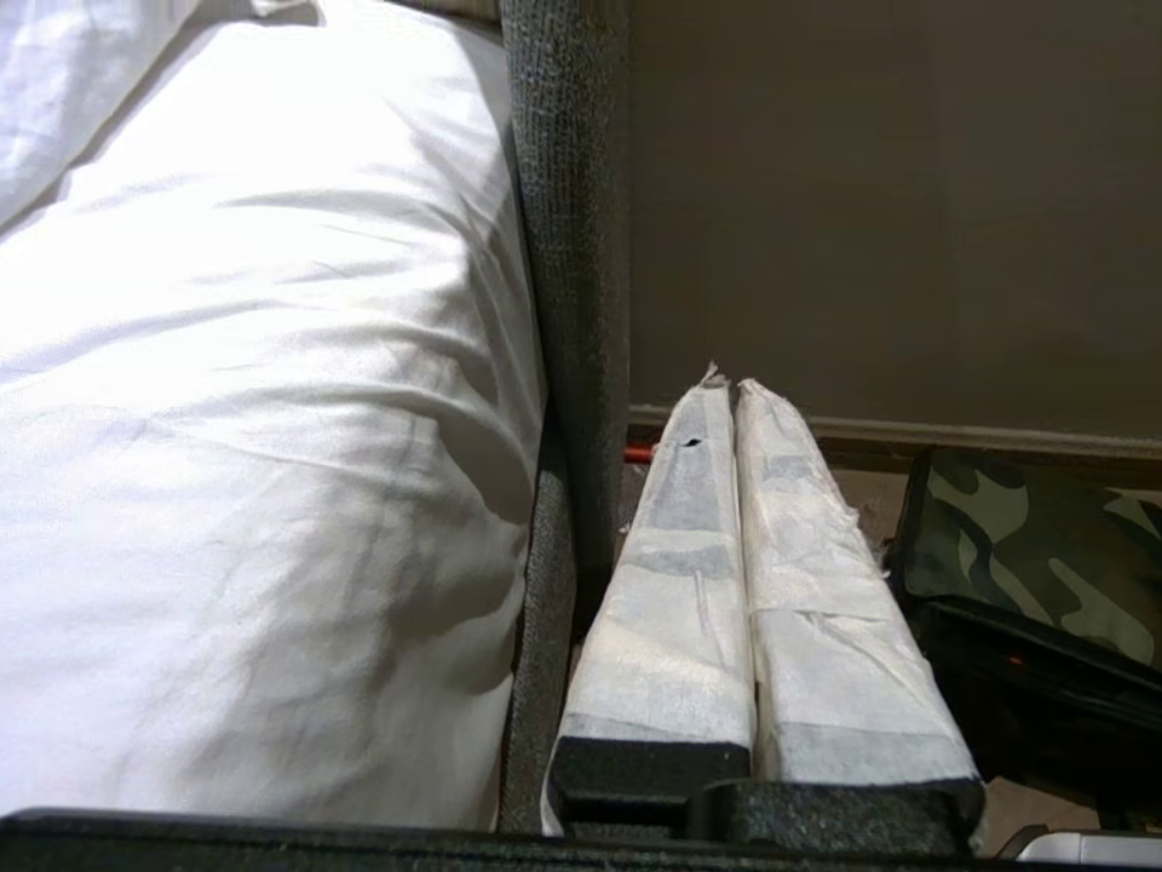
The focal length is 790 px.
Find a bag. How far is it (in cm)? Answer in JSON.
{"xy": [1098, 609], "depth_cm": 65.9}
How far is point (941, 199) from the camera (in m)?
0.71
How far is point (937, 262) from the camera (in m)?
0.76
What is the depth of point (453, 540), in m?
0.33
